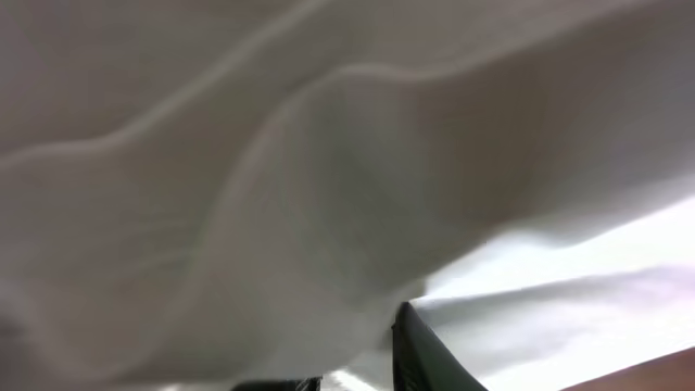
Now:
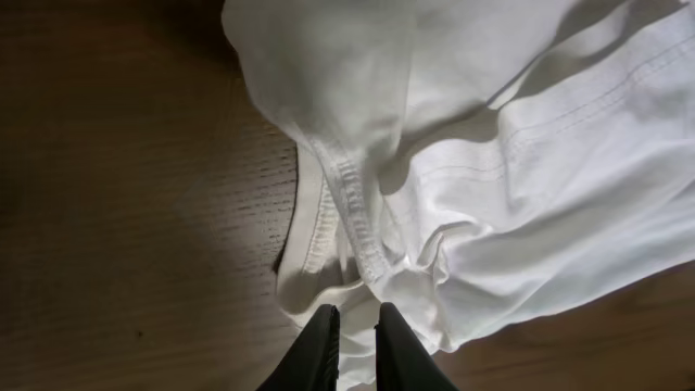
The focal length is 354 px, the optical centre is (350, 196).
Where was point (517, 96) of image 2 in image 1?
out of view
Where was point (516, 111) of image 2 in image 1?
out of view
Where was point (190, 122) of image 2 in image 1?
out of view
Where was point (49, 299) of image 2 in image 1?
out of view
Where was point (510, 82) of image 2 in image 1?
out of view
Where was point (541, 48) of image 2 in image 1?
out of view
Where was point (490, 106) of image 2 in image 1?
out of view
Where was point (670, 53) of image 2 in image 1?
out of view
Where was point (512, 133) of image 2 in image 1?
out of view
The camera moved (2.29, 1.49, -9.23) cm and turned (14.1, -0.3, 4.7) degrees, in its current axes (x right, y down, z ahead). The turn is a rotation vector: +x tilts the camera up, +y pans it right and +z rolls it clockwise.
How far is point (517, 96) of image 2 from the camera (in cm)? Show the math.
In image 1: out of view, so can't triangulate
Depth by eye ≈ 13.6 cm
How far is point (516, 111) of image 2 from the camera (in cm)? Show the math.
In image 1: out of view, so can't triangulate
Depth by eye ≈ 13.7 cm
